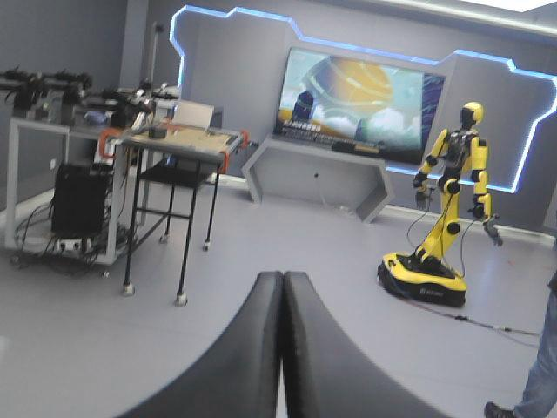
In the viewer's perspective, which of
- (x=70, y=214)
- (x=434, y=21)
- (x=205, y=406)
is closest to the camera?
(x=205, y=406)

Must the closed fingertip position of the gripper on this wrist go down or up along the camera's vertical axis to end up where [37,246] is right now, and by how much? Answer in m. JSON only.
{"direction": "down", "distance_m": 0.184}

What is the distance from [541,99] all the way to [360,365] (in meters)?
3.226

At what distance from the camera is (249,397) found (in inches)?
2.51

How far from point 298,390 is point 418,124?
285.3cm

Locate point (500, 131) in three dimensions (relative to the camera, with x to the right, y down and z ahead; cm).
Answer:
(144.9, -36.9, 281.6)

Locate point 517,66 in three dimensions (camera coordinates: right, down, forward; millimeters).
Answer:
(1503, -766, 2722)

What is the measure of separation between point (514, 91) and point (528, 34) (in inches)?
13.52

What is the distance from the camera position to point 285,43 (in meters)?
2.739

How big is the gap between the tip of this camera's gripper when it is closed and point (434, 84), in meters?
2.835

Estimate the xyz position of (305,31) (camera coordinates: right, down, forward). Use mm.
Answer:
(173, -991, 2725)

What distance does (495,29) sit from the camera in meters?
2.682

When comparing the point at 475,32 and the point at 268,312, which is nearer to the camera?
the point at 268,312

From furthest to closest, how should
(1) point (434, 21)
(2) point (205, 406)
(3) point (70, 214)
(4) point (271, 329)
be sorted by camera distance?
(1) point (434, 21)
(3) point (70, 214)
(4) point (271, 329)
(2) point (205, 406)

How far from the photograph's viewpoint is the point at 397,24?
2699 mm

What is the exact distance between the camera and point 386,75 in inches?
106.18

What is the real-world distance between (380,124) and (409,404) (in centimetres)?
280.1

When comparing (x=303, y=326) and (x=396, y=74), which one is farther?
(x=396, y=74)

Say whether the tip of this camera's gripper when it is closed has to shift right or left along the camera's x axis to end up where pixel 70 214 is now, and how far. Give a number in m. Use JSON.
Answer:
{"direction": "left", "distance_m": 0.768}

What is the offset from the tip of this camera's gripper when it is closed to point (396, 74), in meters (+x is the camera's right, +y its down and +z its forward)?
(0.739, -0.745, 2.572)

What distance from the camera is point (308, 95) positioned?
9.009 feet

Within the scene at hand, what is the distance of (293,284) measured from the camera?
112 millimetres

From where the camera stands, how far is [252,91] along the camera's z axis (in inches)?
110.82

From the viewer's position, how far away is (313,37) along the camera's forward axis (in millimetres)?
2729

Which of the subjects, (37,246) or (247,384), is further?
(37,246)

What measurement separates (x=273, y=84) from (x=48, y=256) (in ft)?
5.623
